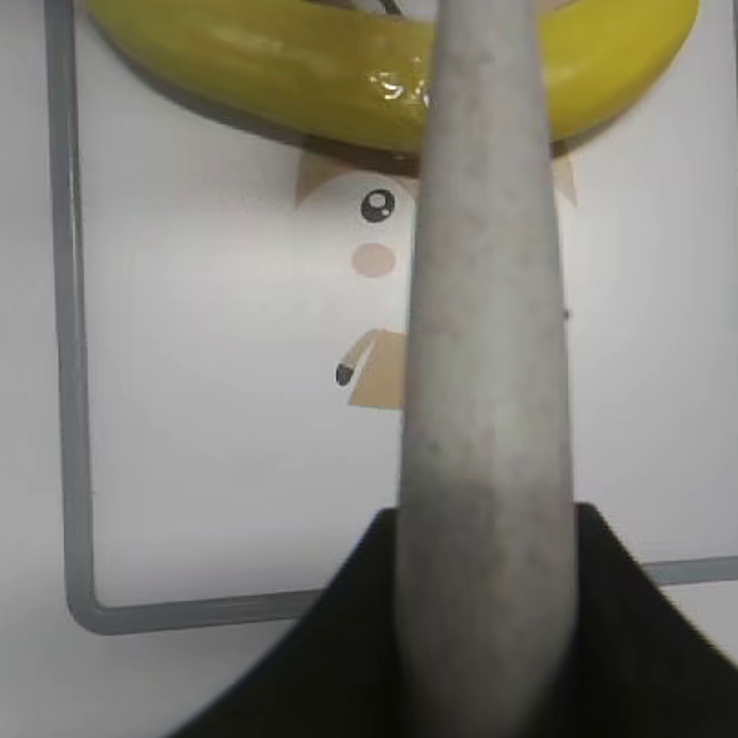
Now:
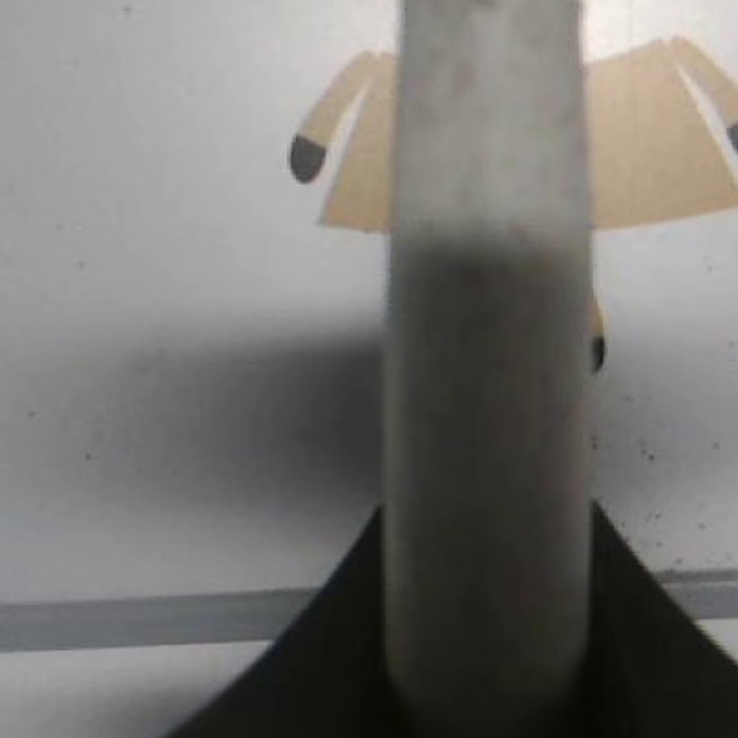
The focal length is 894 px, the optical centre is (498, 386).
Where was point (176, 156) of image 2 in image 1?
[281, 372]
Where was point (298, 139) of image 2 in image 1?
[340, 367]
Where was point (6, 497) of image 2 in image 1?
[176, 544]
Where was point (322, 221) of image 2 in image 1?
[350, 403]
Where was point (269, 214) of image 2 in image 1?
[325, 399]
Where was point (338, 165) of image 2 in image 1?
[359, 377]
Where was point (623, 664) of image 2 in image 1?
on the gripper
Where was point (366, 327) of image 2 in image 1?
[370, 452]
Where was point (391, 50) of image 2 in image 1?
[386, 327]
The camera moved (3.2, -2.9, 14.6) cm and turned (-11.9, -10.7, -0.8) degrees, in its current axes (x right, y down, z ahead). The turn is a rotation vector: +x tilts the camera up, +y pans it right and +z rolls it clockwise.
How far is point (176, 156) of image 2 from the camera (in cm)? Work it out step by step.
Same point in image 1: (281, 372)
Lens distortion: small
With the camera's turn undone = (281, 372) rotated by (11.9, 10.7, 0.8) degrees = (451, 184)
Disparity in x = 451 - 176 = 275 px
Pixels from centre = 451 - 498 = -47 px
Depth = (focal length * move right - pixels from centre * move ahead) / disparity = (894 * 3.2 - (-47) * 14.6) / 275 = (2860.8 - (-686.2)) / 275 = 3547 / 275 = 12.9 cm
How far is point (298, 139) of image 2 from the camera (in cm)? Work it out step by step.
Same point in image 1: (340, 367)
Lens distortion: small
With the camera's turn undone = (340, 367) rotated by (11.9, 10.7, 0.8) degrees = (509, 178)
Disparity in x = 509 - 298 = 211 px
Pixels from centre = 509 - 498 = 11 px
Depth = (focal length * move right - pixels from centre * move ahead) / disparity = (894 * 3.2 - 11 * 14.6) / 211 = (2860.8 - 160.6) / 211 = 2700.2 / 211 = 12.8 cm
